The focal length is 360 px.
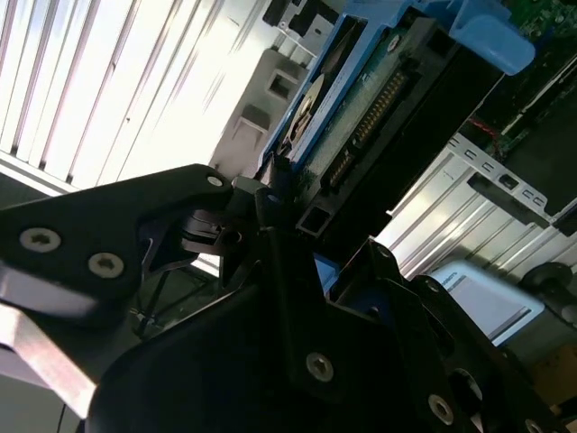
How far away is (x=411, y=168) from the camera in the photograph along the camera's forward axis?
10.7 centimetres

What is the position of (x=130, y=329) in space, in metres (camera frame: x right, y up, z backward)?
(-0.031, -0.023, -0.070)

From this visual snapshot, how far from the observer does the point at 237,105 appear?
1.526 ft

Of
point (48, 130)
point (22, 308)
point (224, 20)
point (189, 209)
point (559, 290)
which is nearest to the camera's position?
point (22, 308)

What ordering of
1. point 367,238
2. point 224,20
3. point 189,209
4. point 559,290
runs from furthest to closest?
point 559,290 > point 224,20 > point 367,238 > point 189,209

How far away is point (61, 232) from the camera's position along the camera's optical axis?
0.070 meters

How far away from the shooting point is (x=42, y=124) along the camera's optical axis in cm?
48.6

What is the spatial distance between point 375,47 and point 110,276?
109 millimetres

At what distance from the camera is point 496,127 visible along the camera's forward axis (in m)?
0.400

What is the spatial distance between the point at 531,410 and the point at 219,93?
0.452m

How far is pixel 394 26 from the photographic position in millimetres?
114

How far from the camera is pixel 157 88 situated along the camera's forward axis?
460 mm

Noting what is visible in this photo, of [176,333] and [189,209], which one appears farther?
[189,209]

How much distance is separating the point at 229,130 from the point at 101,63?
17.7 cm

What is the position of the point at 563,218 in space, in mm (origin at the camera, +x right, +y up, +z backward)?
(276, -4, -353)

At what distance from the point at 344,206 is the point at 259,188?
29 millimetres

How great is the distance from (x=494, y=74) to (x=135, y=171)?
0.511 metres

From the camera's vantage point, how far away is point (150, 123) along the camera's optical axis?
0.484m

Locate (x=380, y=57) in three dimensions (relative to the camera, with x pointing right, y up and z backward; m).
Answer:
(0.030, 0.051, -0.115)

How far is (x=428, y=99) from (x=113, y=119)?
48.2 cm

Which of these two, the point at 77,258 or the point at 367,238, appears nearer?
the point at 77,258

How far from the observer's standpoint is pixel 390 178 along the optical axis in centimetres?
10.9

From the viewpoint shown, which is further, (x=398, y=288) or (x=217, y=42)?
(x=217, y=42)
